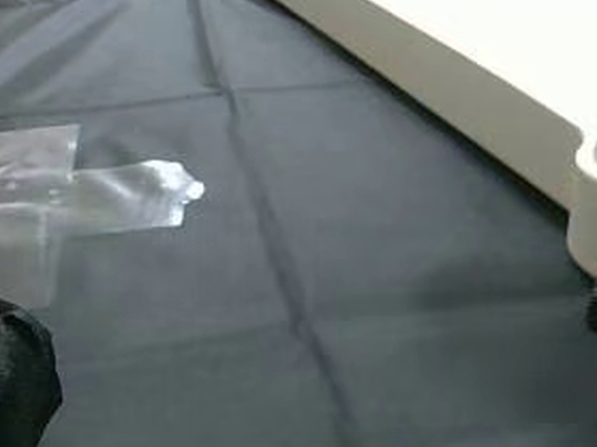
distance from camera to the spot at (x=328, y=251) in inches? Format: JSON
=> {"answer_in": 12.4}
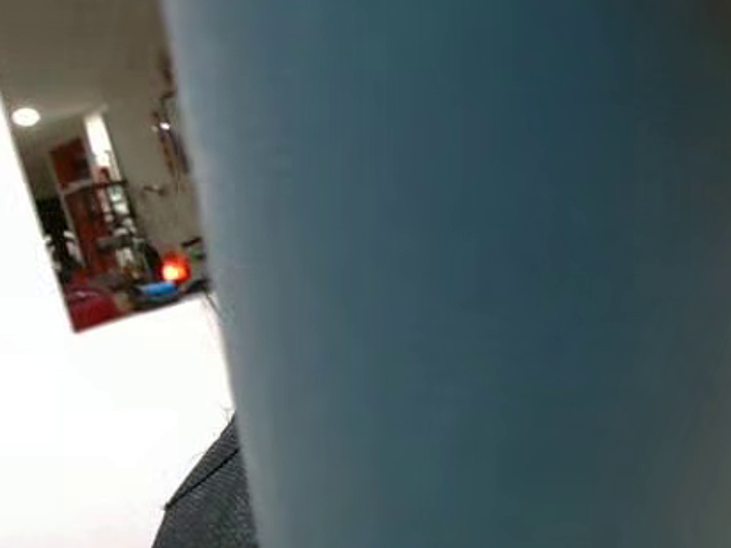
distance from camera to the spot at (x=641, y=75) in inches? Format: JSON
=> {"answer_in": 1.6}
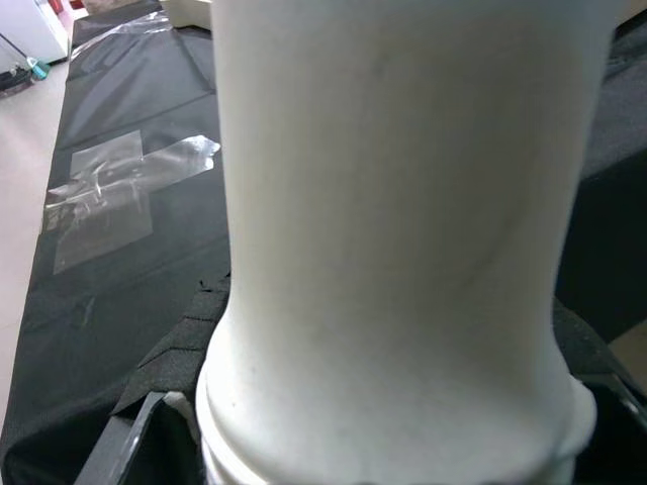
distance from camera to the spot at (x=341, y=200) in inches? Format: JSON
=> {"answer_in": 2.0}
